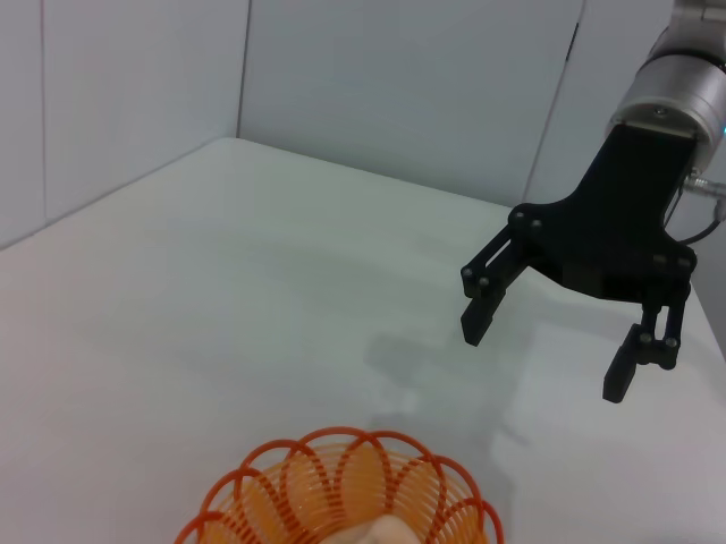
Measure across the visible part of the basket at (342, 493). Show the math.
Physical size ≈ 13.0 cm
Edge pixels: (213, 485), (477, 485)
Apparent size = 477 - 213 = 264 px
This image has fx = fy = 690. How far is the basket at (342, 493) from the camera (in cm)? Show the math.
Distance from the camera = focal length * physical size / apparent size = 690 * 13.0 / 264 = 34.0 cm
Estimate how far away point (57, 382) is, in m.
0.416
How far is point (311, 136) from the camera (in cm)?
89.4
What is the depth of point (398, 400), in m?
0.467
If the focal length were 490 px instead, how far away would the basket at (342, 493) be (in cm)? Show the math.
Distance from the camera = focal length * physical size / apparent size = 490 * 13.0 / 264 = 24.1 cm
